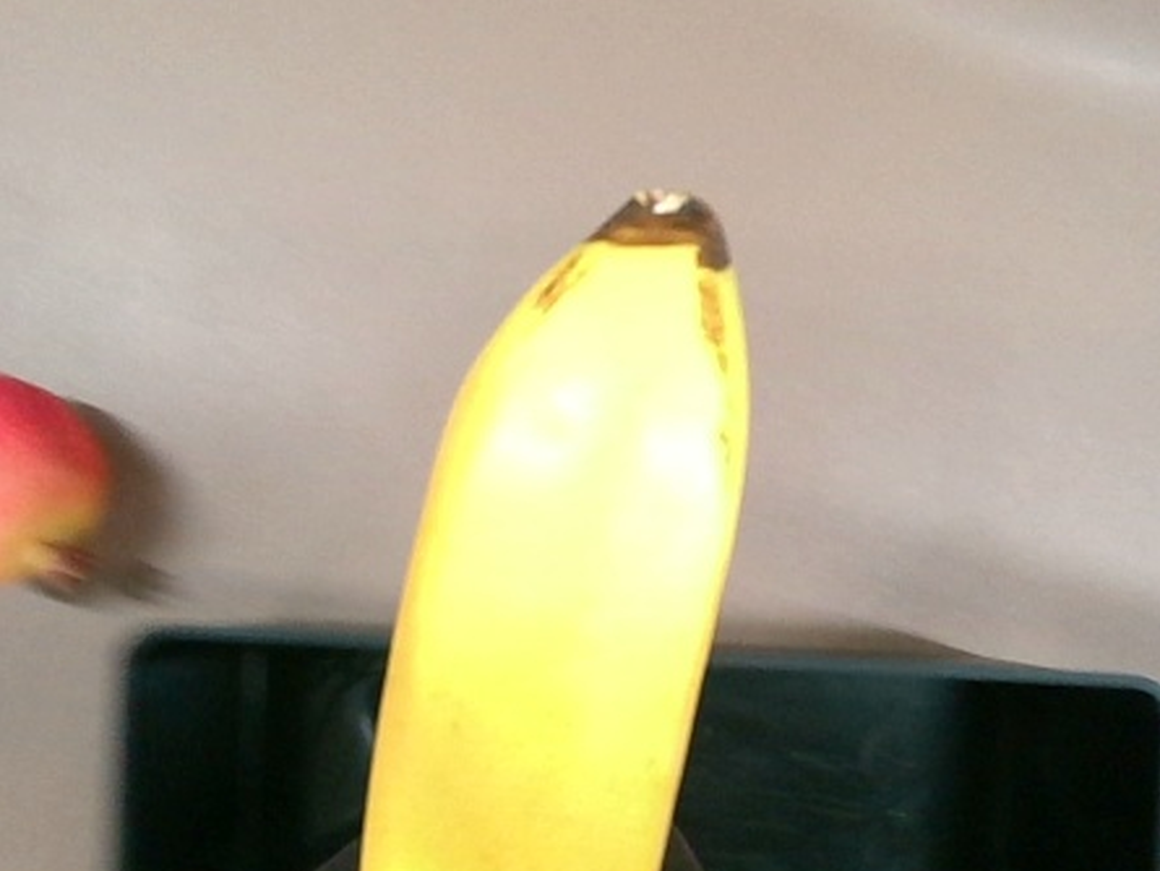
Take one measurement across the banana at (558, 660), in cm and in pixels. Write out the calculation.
True span ≈ 3.4 cm
Opposite edges: (395, 634), (699, 684)
Apparent span = √((699 − 395)² + (684 − 634)²) = 308 px
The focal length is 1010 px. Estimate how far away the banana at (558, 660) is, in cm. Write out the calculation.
Distance = focal length × true span ÷ apparent span = 1010 × 3.4 ÷ 308 = 11.1 cm
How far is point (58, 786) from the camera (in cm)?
40.3
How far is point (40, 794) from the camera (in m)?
0.403
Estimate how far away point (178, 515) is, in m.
0.403
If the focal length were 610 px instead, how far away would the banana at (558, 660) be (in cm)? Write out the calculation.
Distance = focal length × true span ÷ apparent span = 610 × 3.4 ÷ 308 = 6.7 cm
